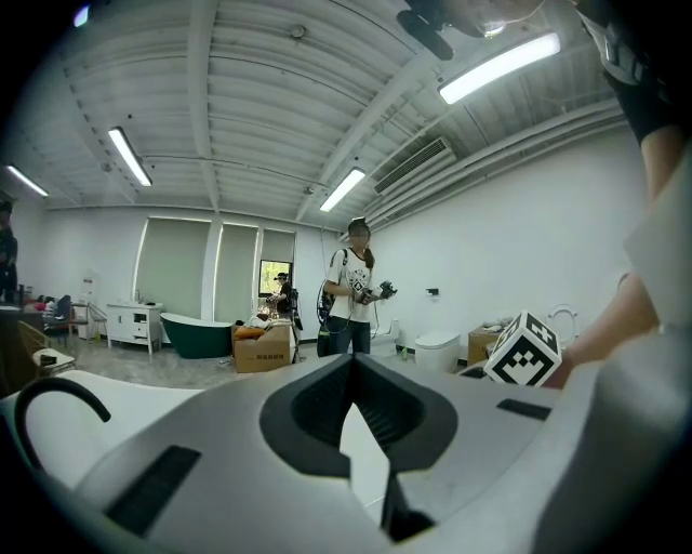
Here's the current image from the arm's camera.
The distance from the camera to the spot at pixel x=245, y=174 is 2.03 m.
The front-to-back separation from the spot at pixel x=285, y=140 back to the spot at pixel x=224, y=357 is 0.49 m.
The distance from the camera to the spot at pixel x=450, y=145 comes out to 1.46 m.
